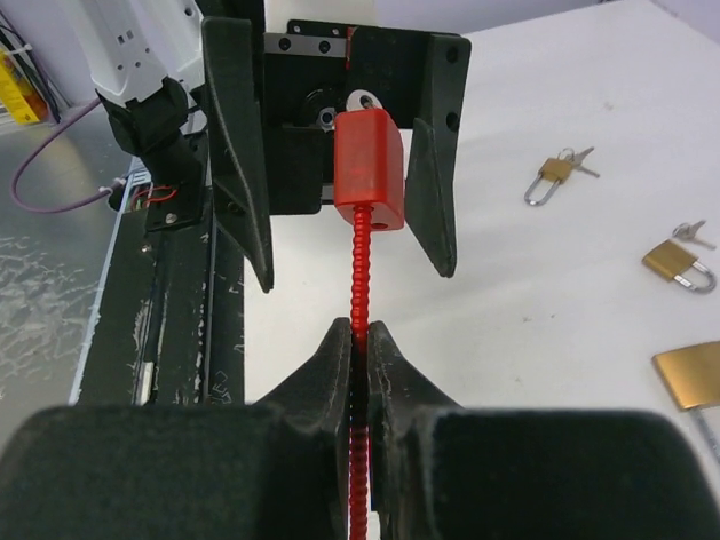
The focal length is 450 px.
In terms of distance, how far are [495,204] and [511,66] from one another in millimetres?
306

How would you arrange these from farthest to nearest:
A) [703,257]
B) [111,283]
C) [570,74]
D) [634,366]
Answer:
[570,74] > [111,283] > [703,257] > [634,366]

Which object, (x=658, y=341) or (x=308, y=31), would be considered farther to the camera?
(x=658, y=341)

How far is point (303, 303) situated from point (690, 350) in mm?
340

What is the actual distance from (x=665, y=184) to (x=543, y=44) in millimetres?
353

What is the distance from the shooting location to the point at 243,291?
1.639 ft

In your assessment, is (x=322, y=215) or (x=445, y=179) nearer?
(x=445, y=179)

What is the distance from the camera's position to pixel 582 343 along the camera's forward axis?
0.39 meters

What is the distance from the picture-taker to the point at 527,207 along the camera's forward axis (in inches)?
19.56

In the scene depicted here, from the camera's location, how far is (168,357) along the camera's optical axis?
0.44 meters

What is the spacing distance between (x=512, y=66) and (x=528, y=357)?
0.49m

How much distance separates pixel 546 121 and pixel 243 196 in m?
0.51

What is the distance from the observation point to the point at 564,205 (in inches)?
19.32

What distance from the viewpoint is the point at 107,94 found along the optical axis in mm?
487

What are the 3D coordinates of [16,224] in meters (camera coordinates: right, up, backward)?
(-0.473, 0.062, -0.615)

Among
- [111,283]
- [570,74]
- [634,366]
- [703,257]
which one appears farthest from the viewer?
[570,74]

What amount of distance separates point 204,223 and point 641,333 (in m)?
0.48

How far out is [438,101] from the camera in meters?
0.23

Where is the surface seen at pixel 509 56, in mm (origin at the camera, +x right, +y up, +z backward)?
(236, 336, -704)

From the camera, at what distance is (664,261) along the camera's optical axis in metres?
0.41

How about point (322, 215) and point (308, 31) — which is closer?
point (308, 31)

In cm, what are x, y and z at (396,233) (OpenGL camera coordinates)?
(4.1, 4.0, -50.1)

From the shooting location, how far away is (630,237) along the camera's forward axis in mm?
450
